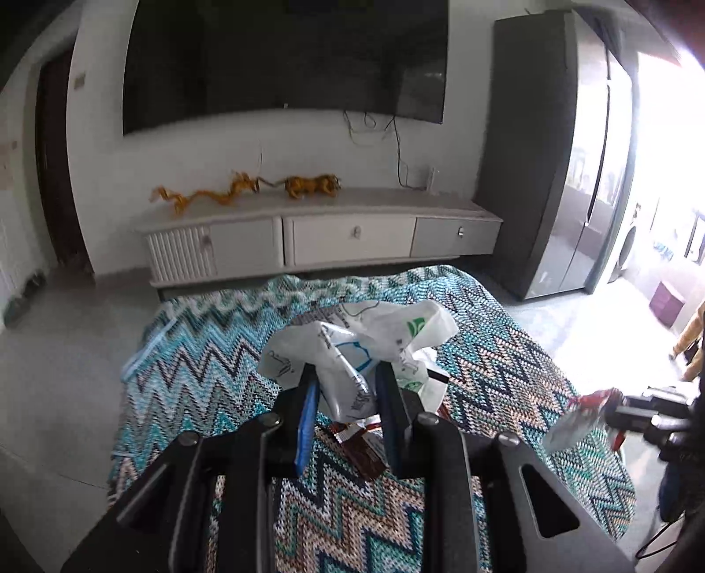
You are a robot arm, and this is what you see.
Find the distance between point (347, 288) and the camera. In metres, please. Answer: Around 0.438 m.
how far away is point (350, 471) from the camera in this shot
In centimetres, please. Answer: Around 21.5 cm.
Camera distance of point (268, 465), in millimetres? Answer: Around 62 mm.
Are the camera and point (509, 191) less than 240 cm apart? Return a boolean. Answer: True
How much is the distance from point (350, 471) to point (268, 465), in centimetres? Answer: Around 19.3 cm.
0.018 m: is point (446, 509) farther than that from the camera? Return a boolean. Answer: True
